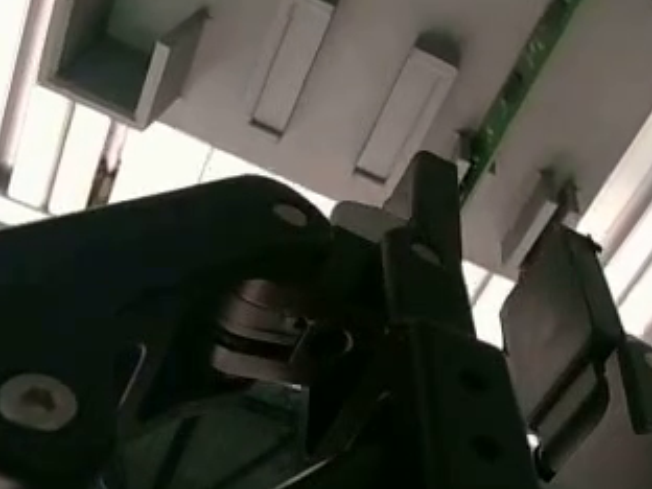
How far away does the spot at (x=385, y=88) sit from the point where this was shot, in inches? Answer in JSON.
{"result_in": 12.1}
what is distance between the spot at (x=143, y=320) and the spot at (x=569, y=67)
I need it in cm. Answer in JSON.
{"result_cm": 23.9}
